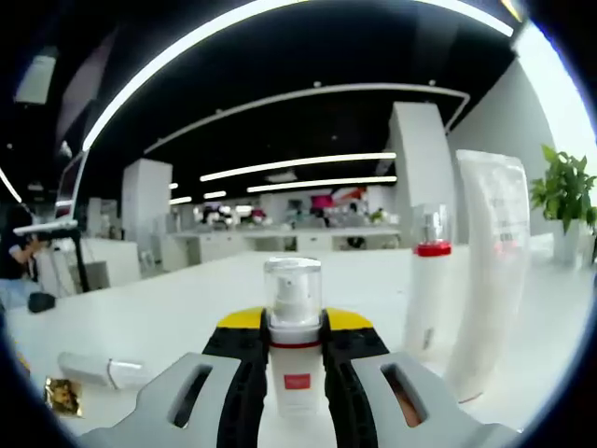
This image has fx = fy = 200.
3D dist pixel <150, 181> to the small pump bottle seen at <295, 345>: 16 feet
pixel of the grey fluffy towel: not visible
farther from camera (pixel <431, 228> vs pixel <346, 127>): pixel <346, 127>
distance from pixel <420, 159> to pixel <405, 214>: 3 feet
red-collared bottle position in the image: <431, 289>
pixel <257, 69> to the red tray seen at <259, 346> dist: can't see any red tray
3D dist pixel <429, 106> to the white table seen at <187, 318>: 11 feet
